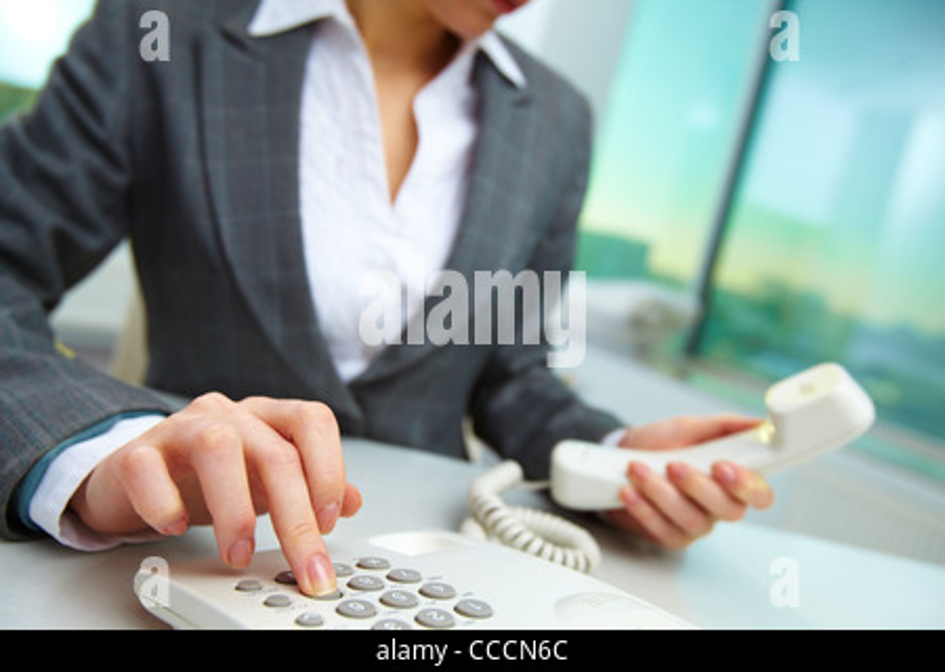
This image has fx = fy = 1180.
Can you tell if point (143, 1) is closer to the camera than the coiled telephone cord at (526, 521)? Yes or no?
No.
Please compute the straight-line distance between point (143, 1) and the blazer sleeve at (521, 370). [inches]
Just about 15.4 in.
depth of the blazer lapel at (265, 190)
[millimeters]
Maybe 763 mm.
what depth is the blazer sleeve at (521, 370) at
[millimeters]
Estimated at 936 mm.
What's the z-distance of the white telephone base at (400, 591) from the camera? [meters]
Close to 0.492 m.
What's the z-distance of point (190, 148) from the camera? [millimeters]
Roughly 775 mm from the viewpoint.
